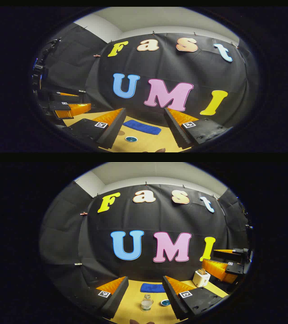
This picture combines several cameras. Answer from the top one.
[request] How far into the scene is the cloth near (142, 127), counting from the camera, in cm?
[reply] 66.4 cm
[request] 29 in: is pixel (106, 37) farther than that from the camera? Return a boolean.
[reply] true
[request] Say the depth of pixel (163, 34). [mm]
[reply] 855 mm
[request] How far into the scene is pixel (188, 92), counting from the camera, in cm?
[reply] 56.7 cm
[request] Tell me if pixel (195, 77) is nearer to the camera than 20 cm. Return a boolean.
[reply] false
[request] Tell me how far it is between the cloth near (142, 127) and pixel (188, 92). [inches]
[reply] 23.6 in
